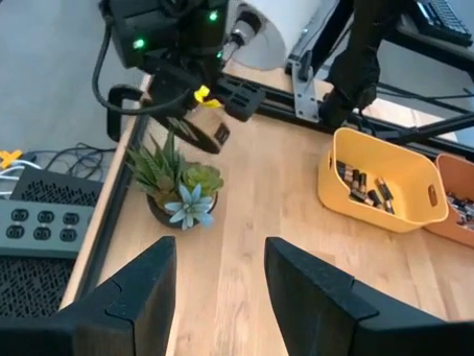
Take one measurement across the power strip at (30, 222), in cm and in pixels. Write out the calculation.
Real span ≈ 11.3 cm
Endpoints: (28, 256), (32, 203)
Span in pixels = √((32 − 28)² + (256 − 203)²) = 53 px
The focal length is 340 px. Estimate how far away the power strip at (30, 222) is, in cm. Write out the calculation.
Depth = focal length × real span / span in pixels = 340 × 11.3 / 53 = 72.5 cm
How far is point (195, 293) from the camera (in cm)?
45.7
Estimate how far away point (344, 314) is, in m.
0.061
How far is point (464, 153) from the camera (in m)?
0.762
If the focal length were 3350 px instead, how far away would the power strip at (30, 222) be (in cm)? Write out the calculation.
Depth = focal length × real span / span in pixels = 3350 × 11.3 / 53 = 714.2 cm
